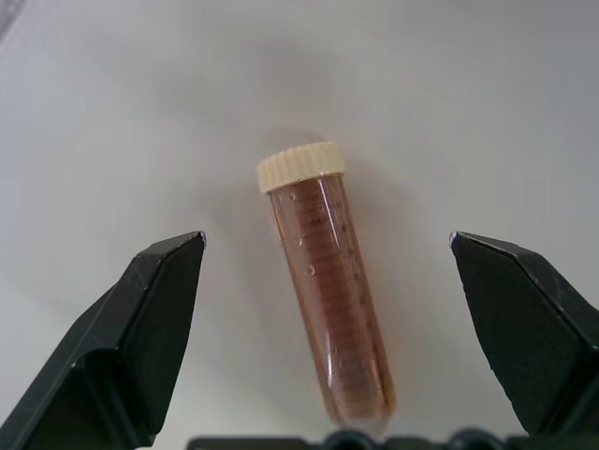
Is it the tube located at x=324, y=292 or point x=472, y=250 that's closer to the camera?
Closer: point x=472, y=250
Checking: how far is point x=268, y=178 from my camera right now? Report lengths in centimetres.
Looks like 13.1 centimetres.
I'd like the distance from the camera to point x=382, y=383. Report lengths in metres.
Maybe 0.131 metres.
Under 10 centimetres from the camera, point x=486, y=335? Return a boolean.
true
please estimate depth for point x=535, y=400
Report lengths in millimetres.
About 69 millimetres from the camera.
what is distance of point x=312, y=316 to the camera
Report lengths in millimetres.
That's 134 millimetres.
